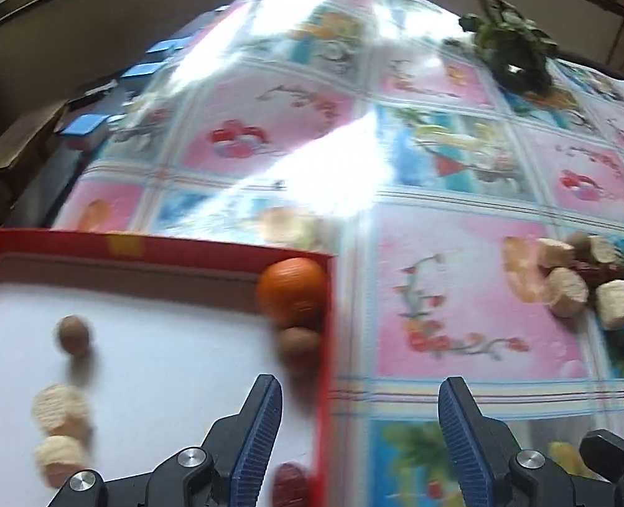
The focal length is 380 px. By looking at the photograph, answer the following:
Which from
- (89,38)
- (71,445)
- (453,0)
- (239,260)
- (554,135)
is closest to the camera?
(71,445)

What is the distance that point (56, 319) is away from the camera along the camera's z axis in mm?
195

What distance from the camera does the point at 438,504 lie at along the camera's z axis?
139 mm

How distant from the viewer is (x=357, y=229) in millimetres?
245

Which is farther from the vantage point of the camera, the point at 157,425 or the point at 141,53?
the point at 141,53

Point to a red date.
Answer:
(292, 493)

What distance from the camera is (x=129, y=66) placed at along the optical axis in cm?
123.2

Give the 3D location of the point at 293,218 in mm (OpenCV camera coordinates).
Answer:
(-12, -24, 254)

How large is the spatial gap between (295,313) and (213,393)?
0.183 ft

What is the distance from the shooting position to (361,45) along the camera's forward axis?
0.384 meters

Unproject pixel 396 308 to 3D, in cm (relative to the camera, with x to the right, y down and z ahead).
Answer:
(4.7, 3.1, 20.8)

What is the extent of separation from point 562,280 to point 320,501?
184 millimetres

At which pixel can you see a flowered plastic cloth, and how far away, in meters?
(425, 188), 0.270 meters

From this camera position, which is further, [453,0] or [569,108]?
[453,0]

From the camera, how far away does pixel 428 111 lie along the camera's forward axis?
1.123 ft

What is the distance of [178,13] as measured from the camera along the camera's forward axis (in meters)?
1.096

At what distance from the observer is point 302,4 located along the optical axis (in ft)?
1.284

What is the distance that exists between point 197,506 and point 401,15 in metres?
0.552

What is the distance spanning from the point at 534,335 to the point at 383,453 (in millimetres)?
113
